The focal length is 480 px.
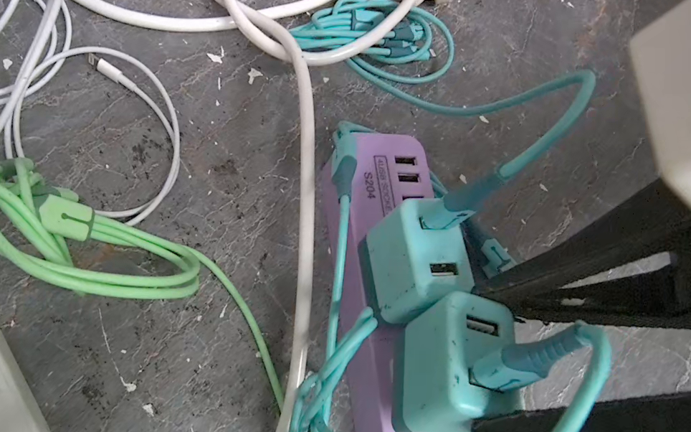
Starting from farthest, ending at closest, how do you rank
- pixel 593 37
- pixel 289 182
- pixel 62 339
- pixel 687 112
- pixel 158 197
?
pixel 593 37 → pixel 289 182 → pixel 158 197 → pixel 62 339 → pixel 687 112

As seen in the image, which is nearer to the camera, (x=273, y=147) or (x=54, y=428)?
(x=54, y=428)

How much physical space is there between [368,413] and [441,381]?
0.067m

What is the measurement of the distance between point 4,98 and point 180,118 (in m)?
0.087

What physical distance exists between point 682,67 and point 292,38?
217 millimetres

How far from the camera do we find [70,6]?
0.860 ft

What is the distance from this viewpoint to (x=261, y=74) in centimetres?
29.1

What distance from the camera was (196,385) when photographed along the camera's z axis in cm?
20.8

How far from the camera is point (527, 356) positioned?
144 mm

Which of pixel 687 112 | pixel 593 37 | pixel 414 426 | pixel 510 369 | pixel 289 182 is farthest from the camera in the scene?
pixel 593 37

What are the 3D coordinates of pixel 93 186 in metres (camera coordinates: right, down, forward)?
(-0.127, -0.014, 0.226)

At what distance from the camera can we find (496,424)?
0.148 m

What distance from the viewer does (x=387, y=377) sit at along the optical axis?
0.680 ft

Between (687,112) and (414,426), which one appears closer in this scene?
(687,112)

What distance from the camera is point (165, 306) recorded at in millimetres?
217

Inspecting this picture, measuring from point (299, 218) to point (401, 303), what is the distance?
71 millimetres

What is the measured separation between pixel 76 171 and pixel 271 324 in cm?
12.1

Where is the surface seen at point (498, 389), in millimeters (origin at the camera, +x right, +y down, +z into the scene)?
(46, 51, 155)

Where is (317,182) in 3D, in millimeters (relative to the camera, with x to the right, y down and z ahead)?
(-18, -17, 276)

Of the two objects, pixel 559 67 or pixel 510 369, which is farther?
pixel 559 67

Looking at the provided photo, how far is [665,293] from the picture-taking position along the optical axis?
0.173 metres

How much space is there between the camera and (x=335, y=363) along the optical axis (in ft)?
0.565
